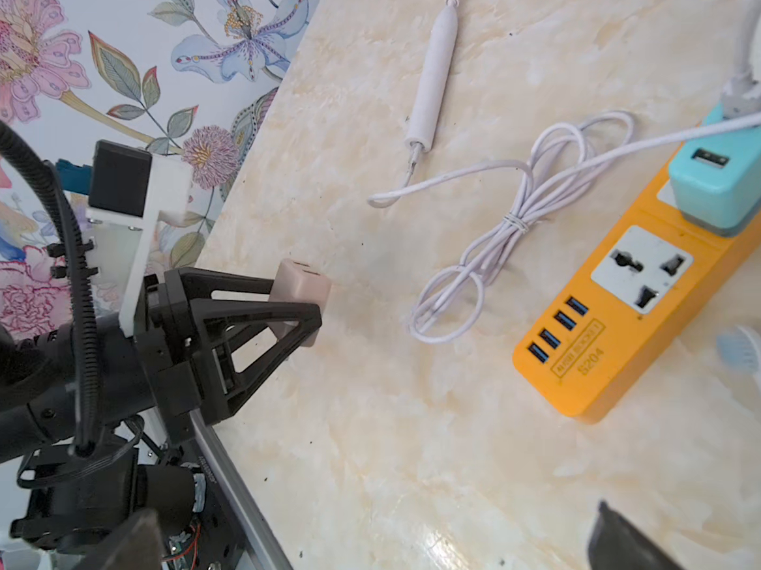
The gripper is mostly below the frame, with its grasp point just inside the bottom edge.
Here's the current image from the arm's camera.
estimated depth of the orange power strip:
0.22 meters
estimated depth of the charging plug at pixel (730,169):
0.17 meters
left-right and up-down from the gripper axis to the charging plug at pixel (730,169):
0.14 meters right, 0.05 meters up
offset from gripper axis to the orange power strip:
0.14 meters right, 0.00 meters up
